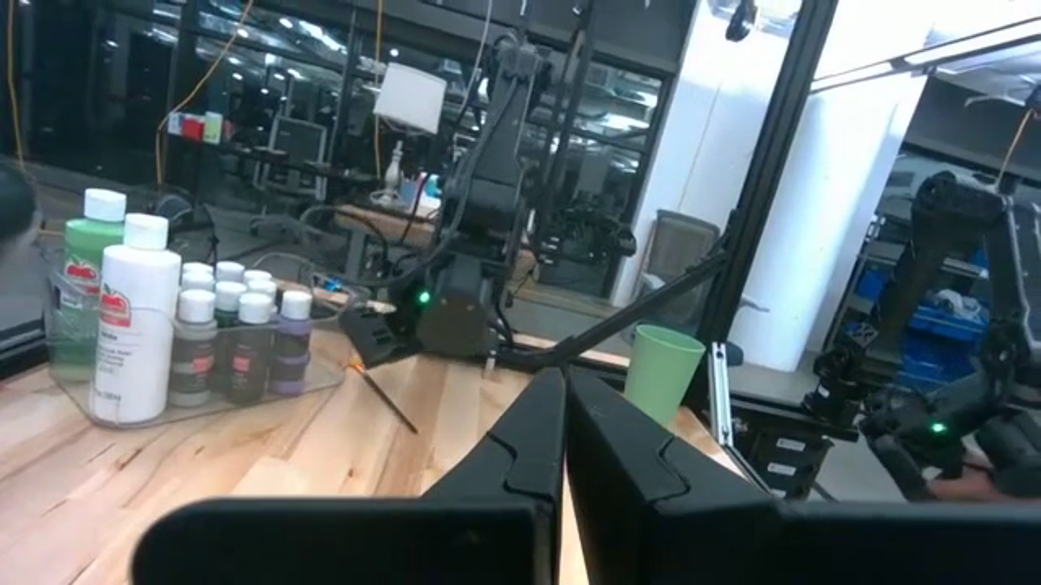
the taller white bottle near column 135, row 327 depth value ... 39.7cm.
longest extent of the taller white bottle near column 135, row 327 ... 16.5cm.
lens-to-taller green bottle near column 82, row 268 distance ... 42.6cm.
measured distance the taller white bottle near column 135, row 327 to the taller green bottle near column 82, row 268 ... 8.6cm.
